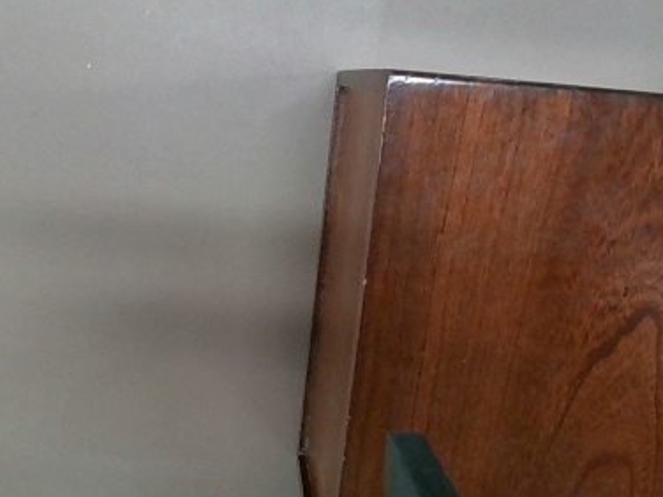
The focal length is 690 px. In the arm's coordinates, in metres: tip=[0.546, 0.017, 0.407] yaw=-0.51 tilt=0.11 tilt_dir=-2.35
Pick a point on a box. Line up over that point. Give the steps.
Box: at (561, 330)
Spot straight below the gripper: (233, 175)
Error right in the image ≈ 0.182 m
Error up in the image ≈ -0.055 m
Image right, in the arm's axes = (cos(yaw), sin(yaw)) = (cos(-0.51), sin(-0.51)) = (0.873, -0.488)
Image up, in the arm's axes = (-sin(yaw), cos(yaw)) = (0.488, 0.873)
Move = error right · image right + error up · image up = 0.182 · (0.873, -0.488) + (-0.055) · (0.488, 0.873) = (0.132, -0.137) m
New position = tip + move = (0.546, 0.017) + (0.132, -0.137) = (0.678, -0.120) m
Distance to move = √(0.132² + (-0.137)²) = 0.190 m
Lined up already (within 0.02 m)? 0.190 ≥ 0.02, so no
